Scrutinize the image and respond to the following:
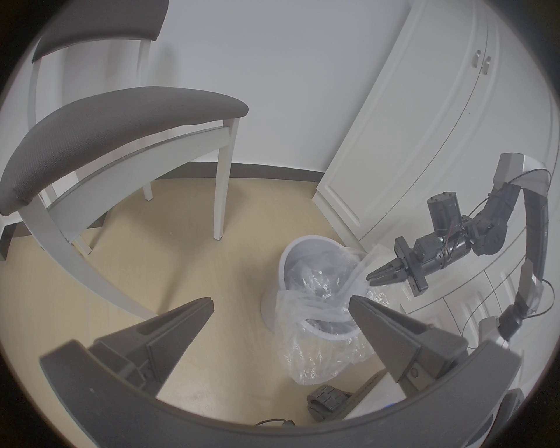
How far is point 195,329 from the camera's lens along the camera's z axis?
0.069 m

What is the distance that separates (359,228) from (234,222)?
563 mm

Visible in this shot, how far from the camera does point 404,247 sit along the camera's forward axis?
0.687 feet

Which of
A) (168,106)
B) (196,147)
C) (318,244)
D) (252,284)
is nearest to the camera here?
(168,106)

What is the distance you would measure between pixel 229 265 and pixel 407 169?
2.412 ft

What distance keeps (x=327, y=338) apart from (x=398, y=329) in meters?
0.211

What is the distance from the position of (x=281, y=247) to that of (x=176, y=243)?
39.5 cm

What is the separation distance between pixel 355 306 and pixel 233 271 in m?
0.454

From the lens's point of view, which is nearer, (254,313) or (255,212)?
(254,313)

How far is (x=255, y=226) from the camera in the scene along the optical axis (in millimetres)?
634

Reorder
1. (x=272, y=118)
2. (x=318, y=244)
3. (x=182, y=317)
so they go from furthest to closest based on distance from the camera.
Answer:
(x=272, y=118)
(x=318, y=244)
(x=182, y=317)

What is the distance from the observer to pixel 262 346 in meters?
0.347

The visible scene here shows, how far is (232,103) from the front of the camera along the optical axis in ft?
0.694

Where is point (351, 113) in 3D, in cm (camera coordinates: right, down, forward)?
(45.5, -70.4, 76.8)

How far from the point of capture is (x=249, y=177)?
865 millimetres

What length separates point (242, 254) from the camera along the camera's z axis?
0.525 m

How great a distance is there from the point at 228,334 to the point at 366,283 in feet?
1.206

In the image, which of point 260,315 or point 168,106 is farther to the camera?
point 260,315

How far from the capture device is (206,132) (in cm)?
20.5

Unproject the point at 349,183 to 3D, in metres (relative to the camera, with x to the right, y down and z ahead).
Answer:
(0.339, -0.201, 0.680)

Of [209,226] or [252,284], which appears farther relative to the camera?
[209,226]

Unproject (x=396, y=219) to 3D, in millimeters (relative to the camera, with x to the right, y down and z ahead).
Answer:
(464, -20, 503)

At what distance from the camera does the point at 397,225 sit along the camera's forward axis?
502 mm
